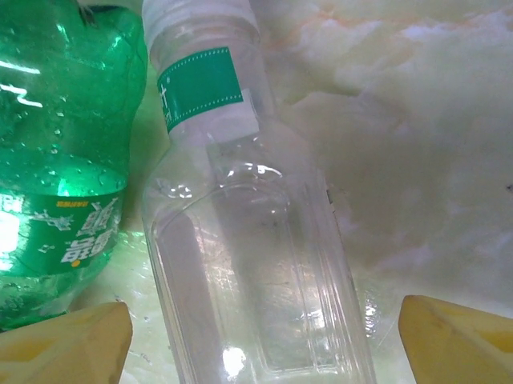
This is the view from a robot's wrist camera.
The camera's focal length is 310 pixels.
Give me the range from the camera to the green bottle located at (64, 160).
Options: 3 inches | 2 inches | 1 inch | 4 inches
4 inches
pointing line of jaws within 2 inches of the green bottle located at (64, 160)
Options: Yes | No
No
